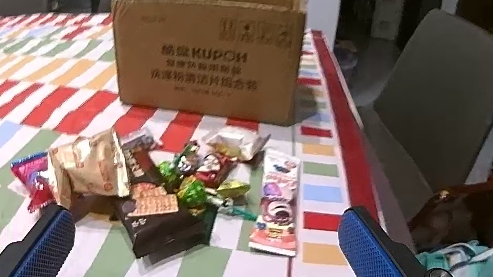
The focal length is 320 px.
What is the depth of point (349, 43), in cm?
224.8
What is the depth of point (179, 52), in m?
0.379
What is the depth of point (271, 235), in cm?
25.0
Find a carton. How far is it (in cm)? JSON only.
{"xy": [206, 49], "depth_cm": 37.0}
